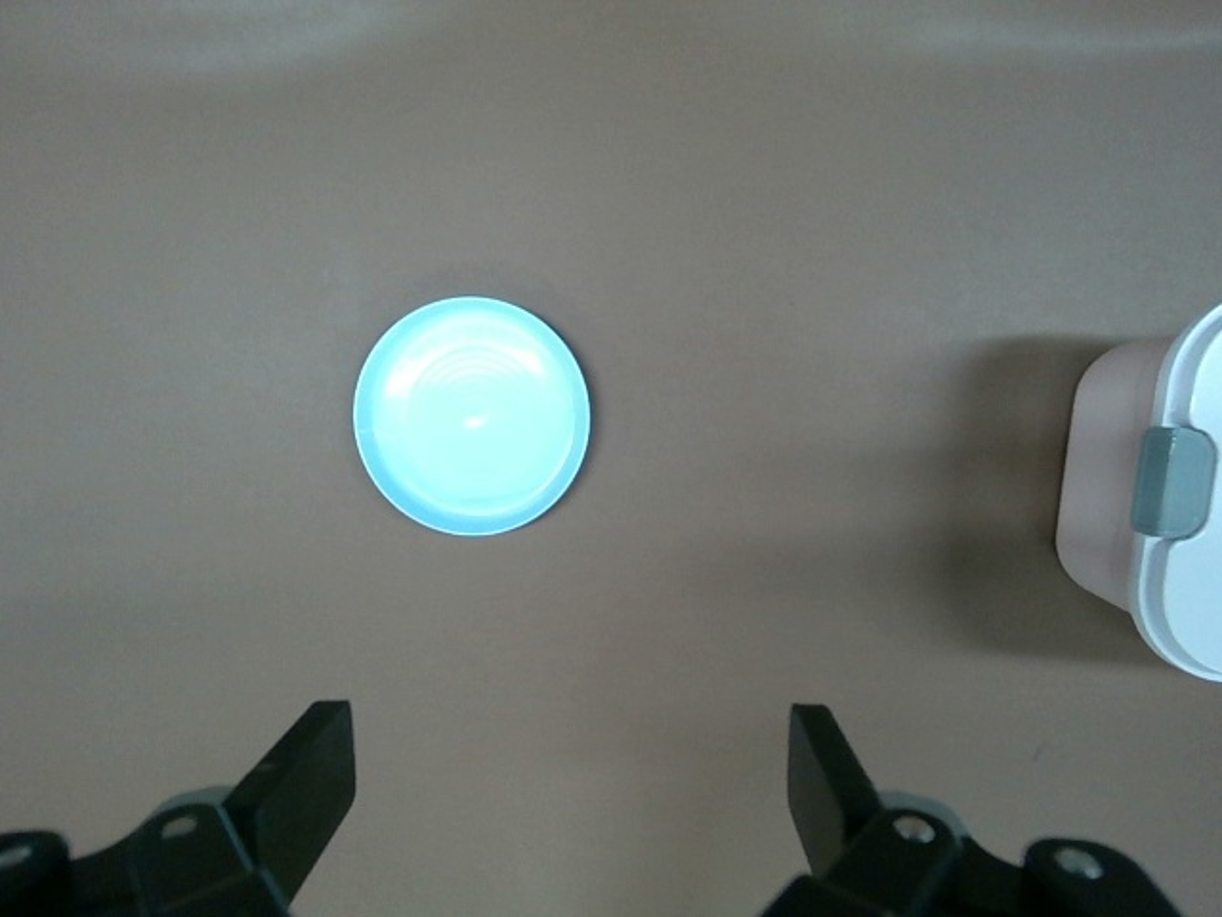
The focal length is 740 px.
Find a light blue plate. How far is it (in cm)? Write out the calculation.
Location: (472, 400)
Edges: (471, 297), (471, 535)
Apparent span = 535 - 297 = 238 px
Actual span ≈ 18.6 cm
Depth = focal length * actual span / apparent span = 740 * 18.6 / 238 = 57.8 cm
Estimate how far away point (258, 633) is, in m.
0.615
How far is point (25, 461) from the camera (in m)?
0.607
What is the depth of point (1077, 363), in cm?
57.5
